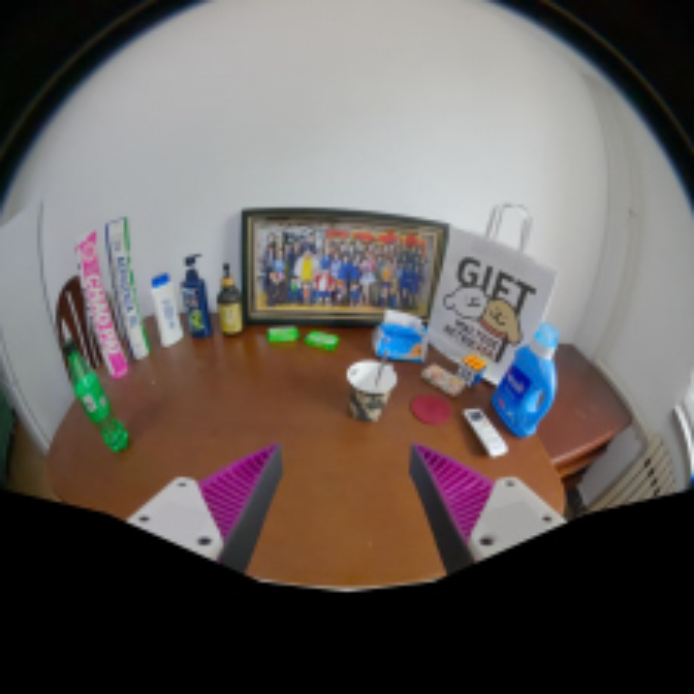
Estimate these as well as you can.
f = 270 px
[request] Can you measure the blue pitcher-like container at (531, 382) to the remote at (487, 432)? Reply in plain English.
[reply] The estimated distance from the remote at (487, 432) to the blue pitcher-like container at (531, 382) is 5.5 inches.
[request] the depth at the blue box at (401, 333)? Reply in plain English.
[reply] From where the picture was taken, the blue box at (401, 333) is about 27.5 inches away.
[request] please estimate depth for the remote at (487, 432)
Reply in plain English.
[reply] From the look of it, the remote at (487, 432) is 19.5 inches from the camera.
